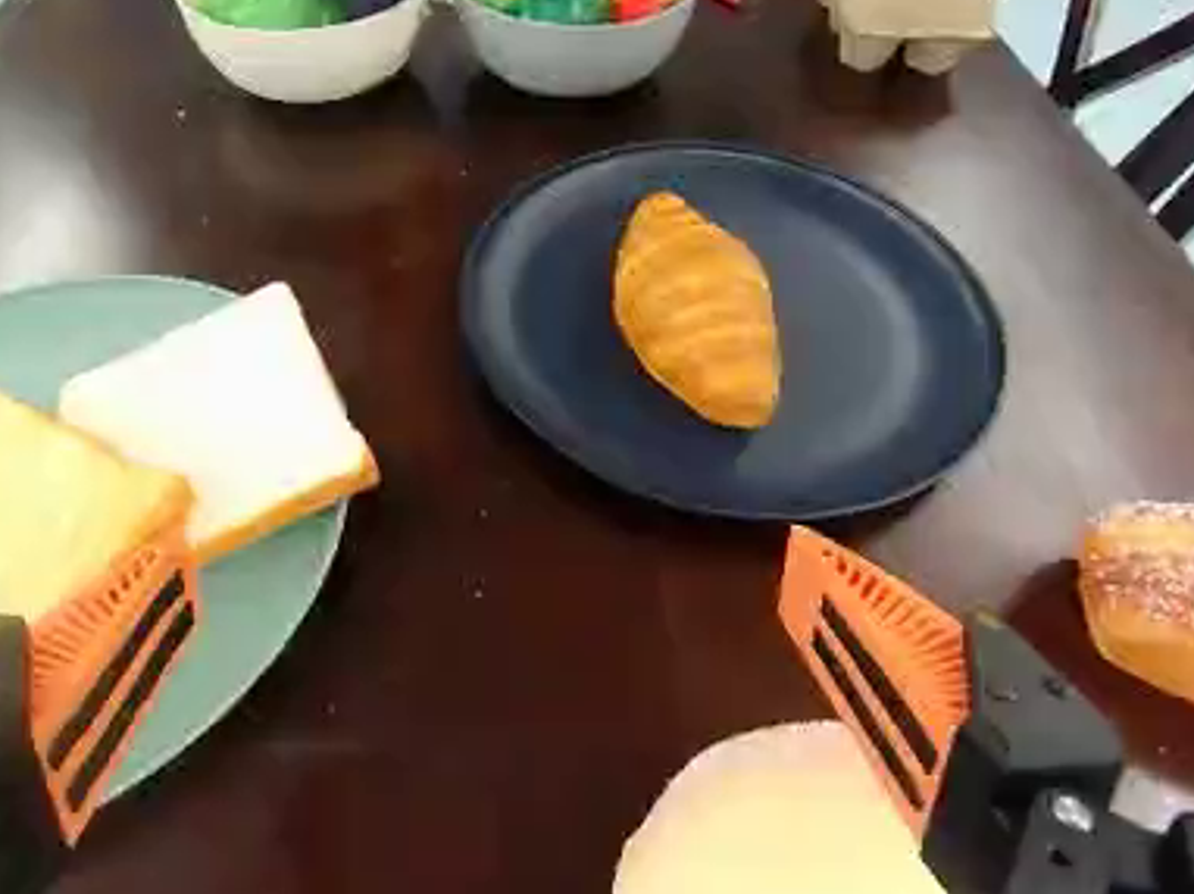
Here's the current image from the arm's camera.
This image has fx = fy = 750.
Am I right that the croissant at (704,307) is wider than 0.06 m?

Yes

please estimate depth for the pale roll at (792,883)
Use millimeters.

Depth: 172 mm.

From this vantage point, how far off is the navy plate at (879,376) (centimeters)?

Somewhere near 34.8 cm.

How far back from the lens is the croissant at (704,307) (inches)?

Roughly 12.7 in from the viewpoint.

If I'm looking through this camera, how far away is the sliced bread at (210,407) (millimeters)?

About 302 mm from the camera.

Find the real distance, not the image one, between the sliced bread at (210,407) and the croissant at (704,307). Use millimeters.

About 212 mm, straight-line.

